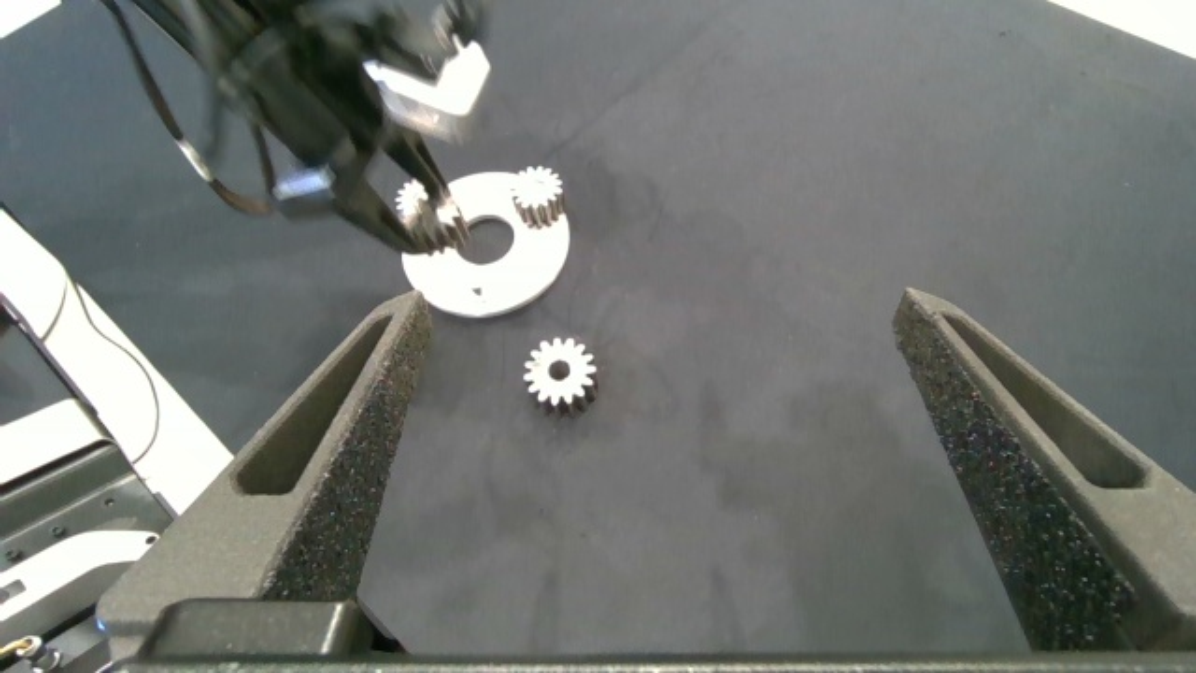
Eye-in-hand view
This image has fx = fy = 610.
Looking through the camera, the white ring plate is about 487mm away.
